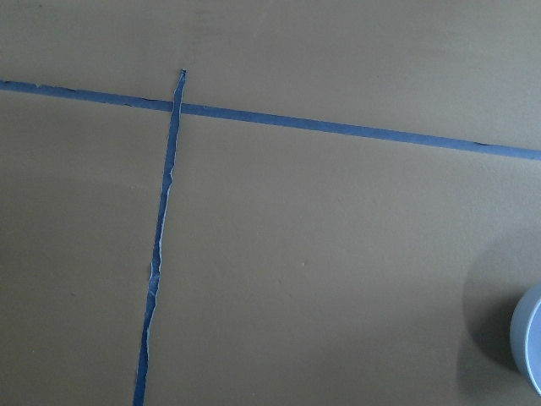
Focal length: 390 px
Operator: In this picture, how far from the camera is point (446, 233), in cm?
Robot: approximately 38.8 cm
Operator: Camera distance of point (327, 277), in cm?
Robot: approximately 38.3 cm
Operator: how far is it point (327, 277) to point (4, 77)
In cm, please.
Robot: approximately 36.8 cm
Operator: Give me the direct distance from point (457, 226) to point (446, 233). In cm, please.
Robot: approximately 1.3 cm
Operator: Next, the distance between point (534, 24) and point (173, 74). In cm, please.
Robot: approximately 36.7 cm
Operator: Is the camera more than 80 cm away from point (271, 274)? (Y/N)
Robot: N
